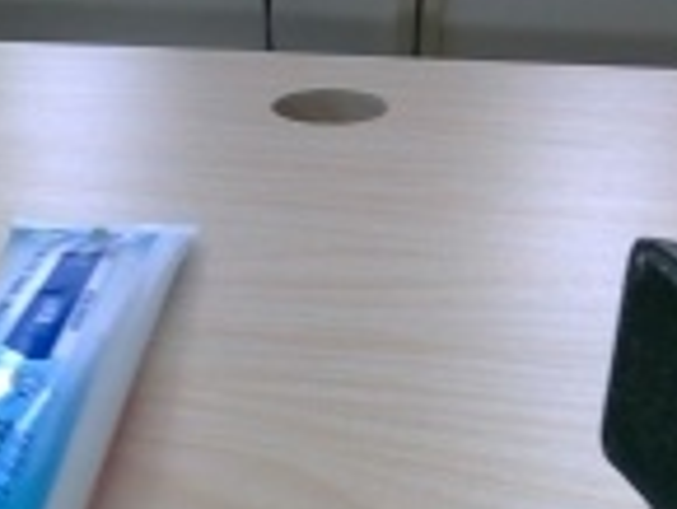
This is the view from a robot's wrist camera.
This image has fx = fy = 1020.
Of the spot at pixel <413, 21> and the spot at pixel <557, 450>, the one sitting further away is the spot at pixel <413, 21>.
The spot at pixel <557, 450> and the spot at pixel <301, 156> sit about 18.6cm from each other.
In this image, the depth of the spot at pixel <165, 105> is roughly 44.8cm.
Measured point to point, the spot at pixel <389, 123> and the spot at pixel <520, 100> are 6.3cm apart.
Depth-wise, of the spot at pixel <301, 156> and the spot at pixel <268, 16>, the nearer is the spot at pixel <301, 156>.
